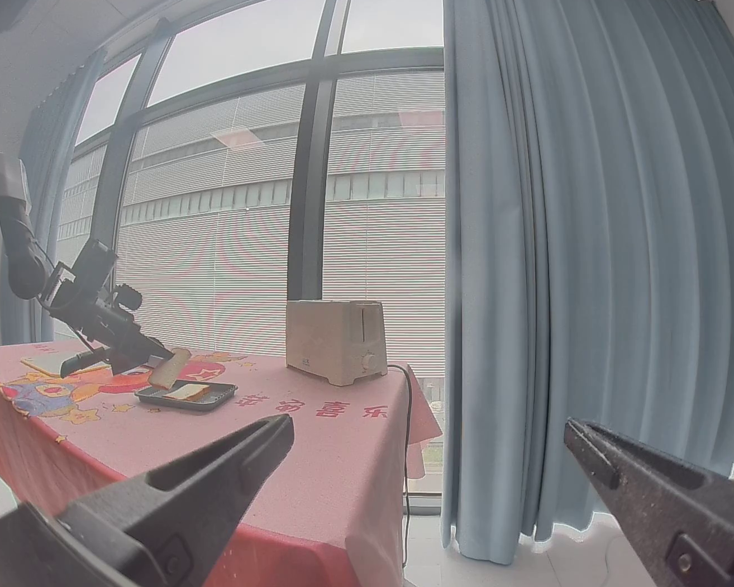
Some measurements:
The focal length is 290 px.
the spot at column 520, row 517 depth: 73 cm
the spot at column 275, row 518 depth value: 20 cm
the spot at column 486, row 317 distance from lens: 78 cm
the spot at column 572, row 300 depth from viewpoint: 76 cm
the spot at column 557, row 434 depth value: 75 cm
